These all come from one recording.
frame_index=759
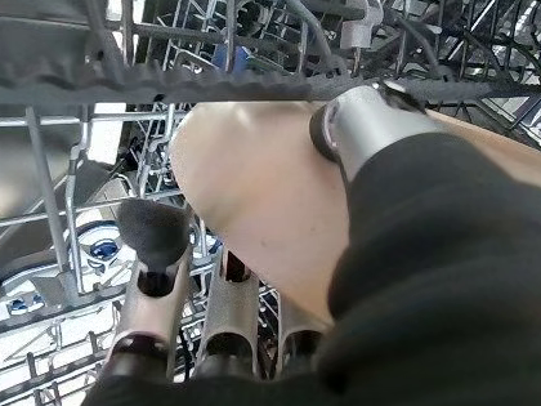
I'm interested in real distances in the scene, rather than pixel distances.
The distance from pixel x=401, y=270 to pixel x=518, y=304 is 1.3cm.
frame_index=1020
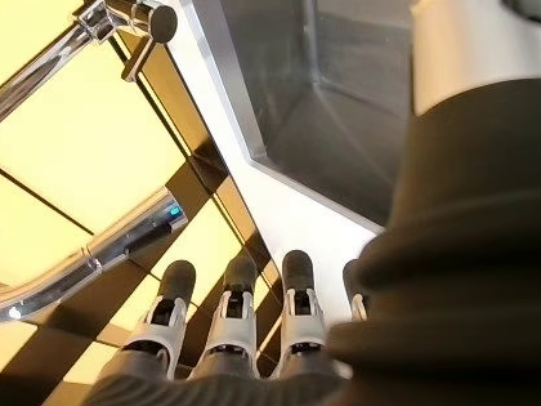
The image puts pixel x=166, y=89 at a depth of 67.9cm.
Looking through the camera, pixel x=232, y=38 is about 52.7cm away.
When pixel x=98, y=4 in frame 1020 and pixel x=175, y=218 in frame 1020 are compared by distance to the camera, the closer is pixel x=175, y=218 in frame 1020.
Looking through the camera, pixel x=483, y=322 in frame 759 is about 4.7cm away.
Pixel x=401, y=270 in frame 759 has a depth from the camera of 5.5cm.
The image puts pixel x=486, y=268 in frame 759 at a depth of 4.9cm.
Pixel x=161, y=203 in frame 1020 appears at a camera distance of 31.5cm.
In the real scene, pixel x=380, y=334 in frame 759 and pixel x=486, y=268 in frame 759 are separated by 1.5cm, point to point.
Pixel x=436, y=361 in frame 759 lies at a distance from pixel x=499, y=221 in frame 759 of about 1.9cm.
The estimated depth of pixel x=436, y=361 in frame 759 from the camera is 4.9cm.
